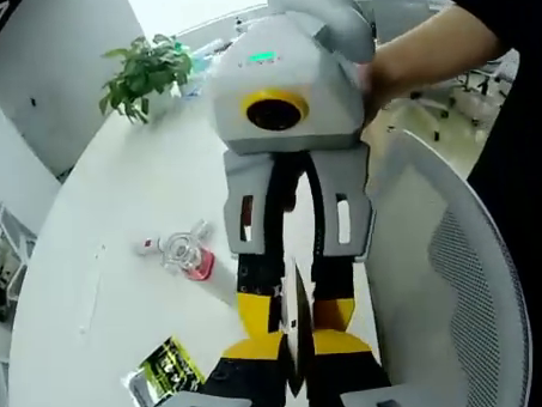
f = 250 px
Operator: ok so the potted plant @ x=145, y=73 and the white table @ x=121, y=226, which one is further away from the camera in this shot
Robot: potted plant
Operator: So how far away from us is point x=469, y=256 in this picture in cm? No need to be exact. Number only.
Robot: 20
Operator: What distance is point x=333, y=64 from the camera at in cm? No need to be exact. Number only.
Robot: 9
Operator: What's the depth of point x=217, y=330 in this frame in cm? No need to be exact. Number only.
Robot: 35
